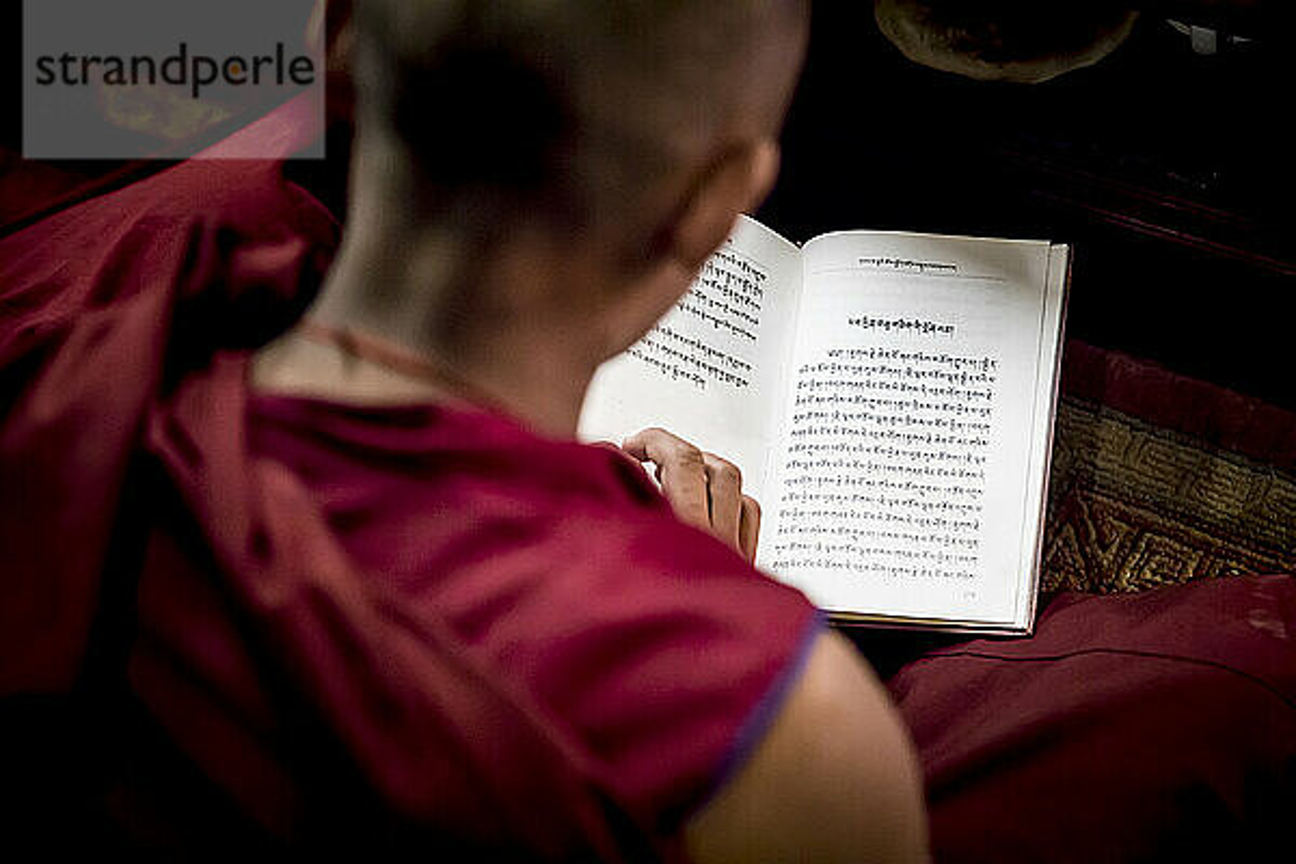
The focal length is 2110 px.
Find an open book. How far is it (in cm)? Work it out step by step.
Pixel: (867, 413)
Edges: (681, 301), (1040, 517)
Size in pixels = √((1040 − 681)² + (517 − 301)²) = 419 px
Physical size ≈ 24.0 cm
Distance from the camera = focal length × physical size / size in pixels = 2110 × 24.0 / 419 = 120.9 cm
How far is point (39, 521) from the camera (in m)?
0.835
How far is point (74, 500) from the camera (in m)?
0.833
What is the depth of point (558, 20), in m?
0.815
